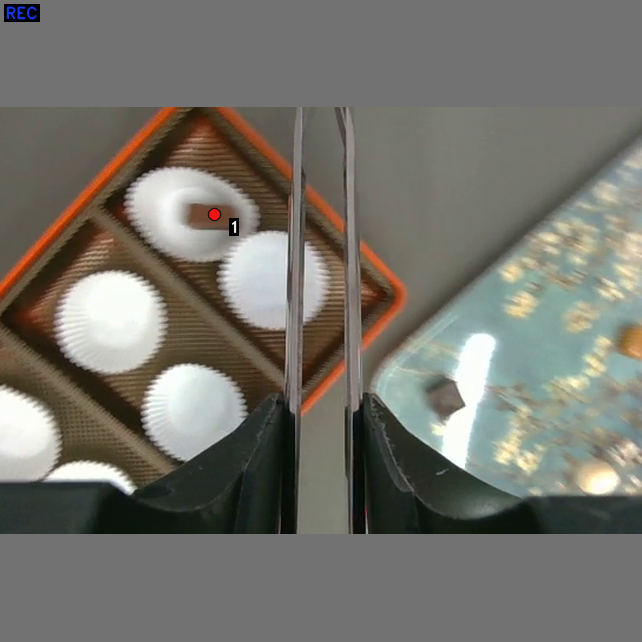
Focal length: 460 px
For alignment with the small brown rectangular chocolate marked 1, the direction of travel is left.
